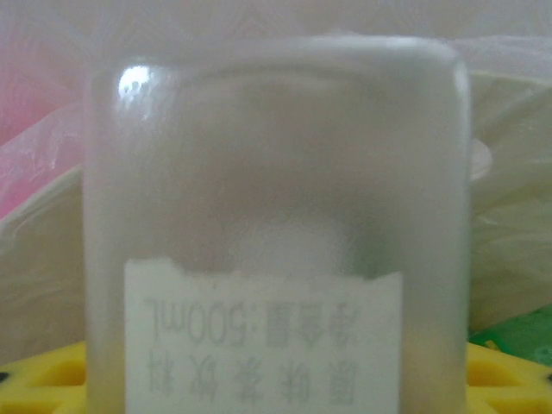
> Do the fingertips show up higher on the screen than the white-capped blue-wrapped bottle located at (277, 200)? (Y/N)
N.
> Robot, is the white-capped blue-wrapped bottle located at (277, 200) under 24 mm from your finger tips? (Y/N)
N.
